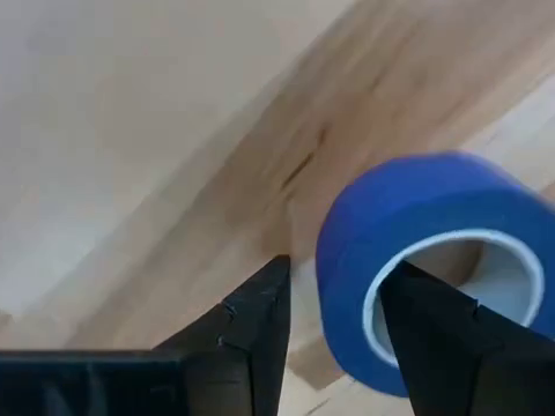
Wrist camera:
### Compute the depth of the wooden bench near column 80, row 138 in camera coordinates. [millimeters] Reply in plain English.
The camera is separated from the wooden bench near column 80, row 138 by 93 millimeters.

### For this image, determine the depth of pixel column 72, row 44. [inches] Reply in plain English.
Seen from the camera, pixel column 72, row 44 lies at a depth of 3.3 inches.

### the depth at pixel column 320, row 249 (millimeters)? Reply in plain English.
Measured from the camera, pixel column 320, row 249 is 98 millimeters away.

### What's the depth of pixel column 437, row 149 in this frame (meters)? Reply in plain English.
Pixel column 437, row 149 lies at roughly 0.093 meters from the camera.

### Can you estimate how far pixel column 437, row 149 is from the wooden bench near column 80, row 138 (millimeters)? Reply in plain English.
The wooden bench near column 80, row 138 and pixel column 437, row 149 sit about 88 millimeters from each other.

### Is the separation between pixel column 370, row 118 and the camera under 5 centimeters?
no

